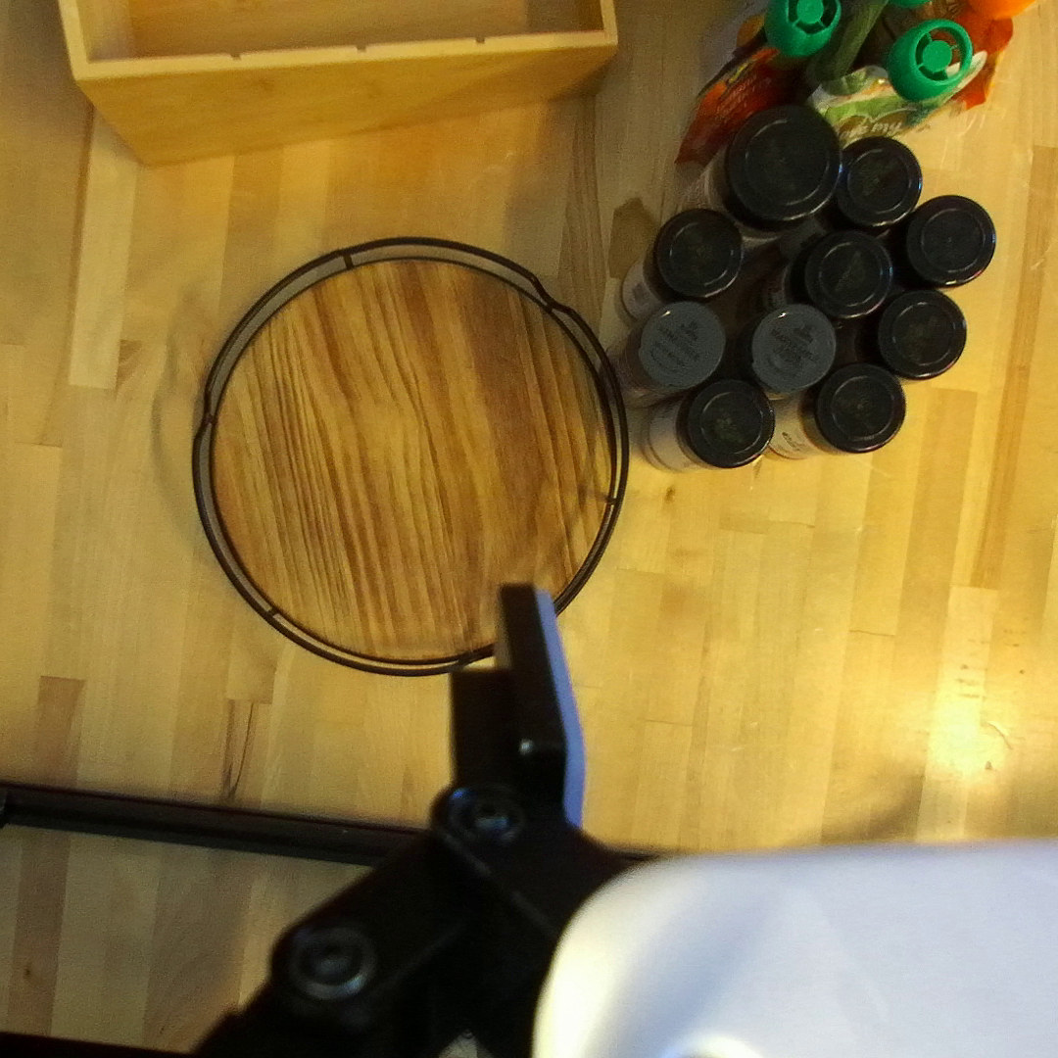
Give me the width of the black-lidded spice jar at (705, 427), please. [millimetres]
39
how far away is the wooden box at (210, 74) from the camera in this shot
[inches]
19.2
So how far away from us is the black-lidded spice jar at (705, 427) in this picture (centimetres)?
50.0
